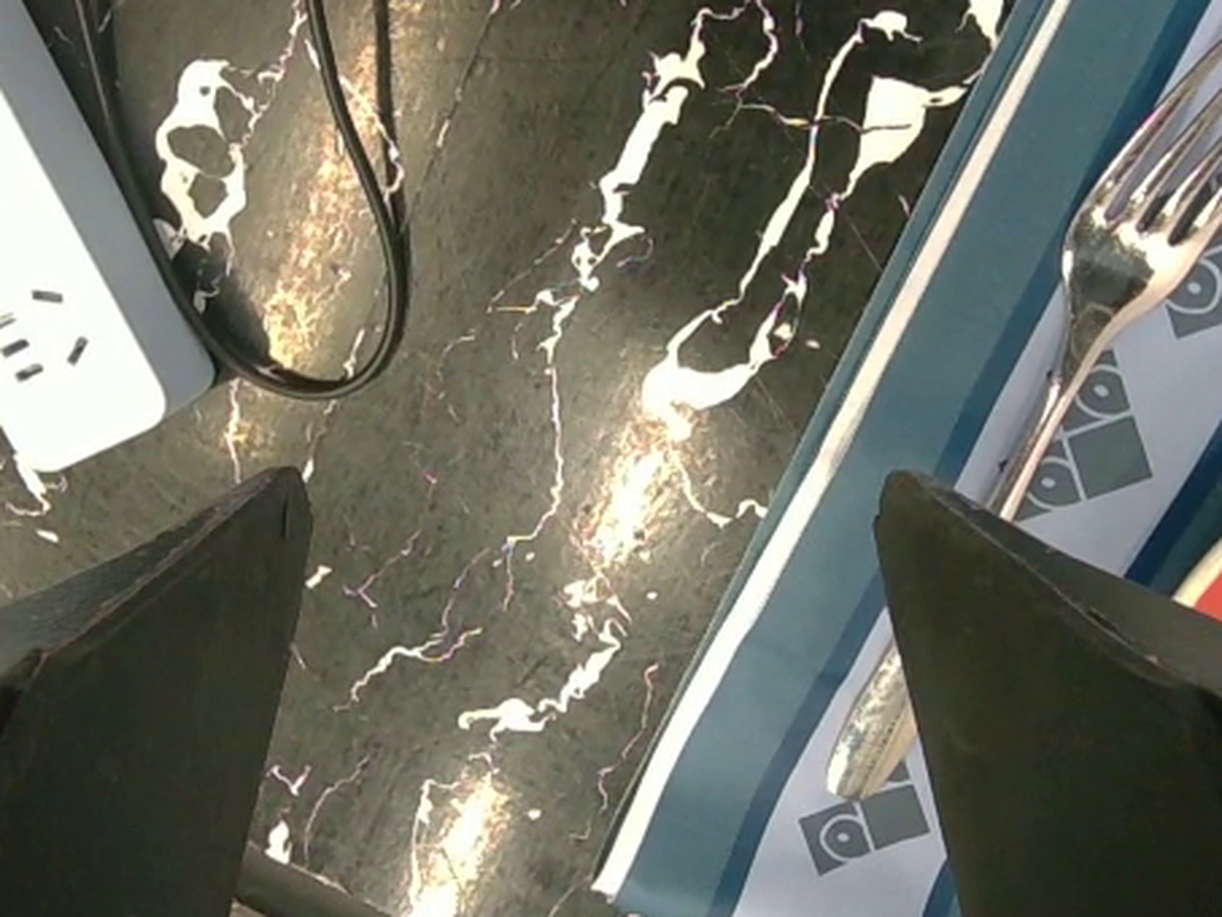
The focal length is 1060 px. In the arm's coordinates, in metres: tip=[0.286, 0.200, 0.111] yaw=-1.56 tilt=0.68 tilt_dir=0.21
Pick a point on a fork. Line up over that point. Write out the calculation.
Fork: at (1172, 187)
Going straight down, the gripper lands at: (667, 351)
Error right in the picture ≈ 0.104 m
Error up in the picture ≈ 0.038 m
Picture right, in the arm's axes = (cos(yaw), sin(yaw)) = (cos(-1.56), sin(-1.56)) = (0.011, -1.000)
Picture up, in the arm's axes = (-sin(yaw), cos(yaw)) = (1.000, 0.011)
Move = error right * picture right + error up * picture up = 0.104 * (0.011, -1.000) + 0.038 * (1.000, 0.011) = (0.039, -0.104) m
Goal = tip + move = (0.286, 0.200) + (0.039, -0.104) = (0.325, 0.096) m
Distance to move = sqrt(0.039^2 + (-0.104)^2) = 0.111 m
Lined up before moving (within 0.02 m)? 0.111 >= 0.02, so no
